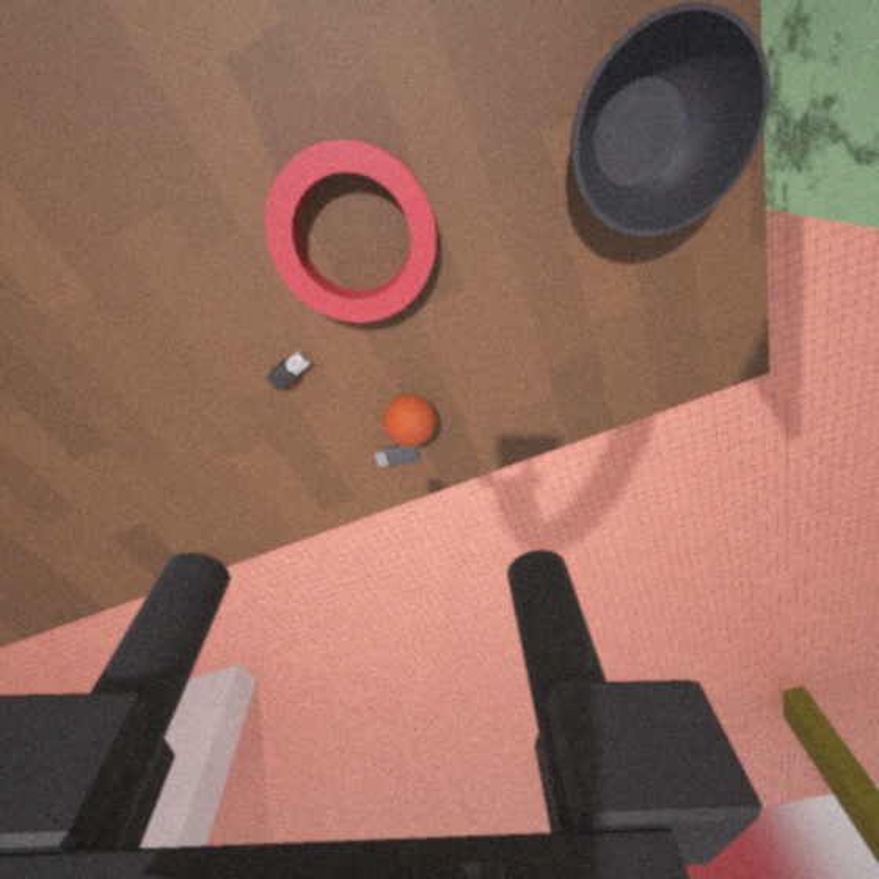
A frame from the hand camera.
<question>Do we move right or left to line up with the roll of tape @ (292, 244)?
(1) left (2) right</question>
<answer>1</answer>
<question>whats the distance to the plug @ (397, 455) from the gripper fingers
(1) 5 inches (2) 12 inches (3) 8 inches</question>
<answer>2</answer>
<question>Given the gripper's current pointing direction, how far ahead of the fingertips is the bowl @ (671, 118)?
(1) 11 inches (2) 5 inches</question>
<answer>1</answer>
<question>lateral offset of the plug @ (288, 371) from the end effector's fingertips.
(1) right 4 inches (2) left 4 inches</question>
<answer>2</answer>
<question>In which lateral direction, left or right, does the bowl sit relative to the gripper?
(1) left (2) right</question>
<answer>2</answer>
<question>Robot, how far forward along the tool axis is the plug @ (288, 371) from your fingertips?
(1) 10 inches (2) 7 inches</question>
<answer>1</answer>
<question>Is the closest approach of the TCP's axis to point (429, 291) within 1.7 inches?
(1) No (2) Yes</question>
<answer>2</answer>
<question>Along the line the hand is pointing, how far ahead of the fingertips does the ball lie?
(1) 9 inches (2) 14 inches</question>
<answer>1</answer>
